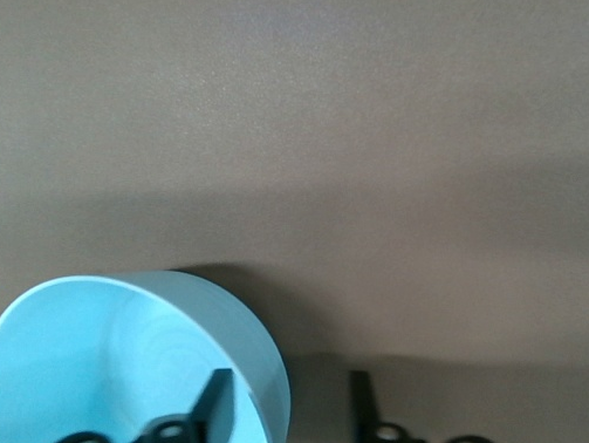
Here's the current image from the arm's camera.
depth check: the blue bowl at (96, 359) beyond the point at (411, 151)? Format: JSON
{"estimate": true}
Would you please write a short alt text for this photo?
A light blue bowl-like container on a plain grey-brown surface, with two black gripper jaws at the bottom edge.
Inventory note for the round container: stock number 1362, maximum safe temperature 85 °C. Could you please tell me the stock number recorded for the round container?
The round container's stock number is recorded as 1362.
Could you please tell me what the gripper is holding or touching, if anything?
The gripper doesn't appear to be holding anything; its jaws are open, with one in front of the light blue bowl's opening and the other off to the side.
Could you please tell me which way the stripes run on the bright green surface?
The surface is actually a plain grey-brown with no stripes, only some soft shadows.
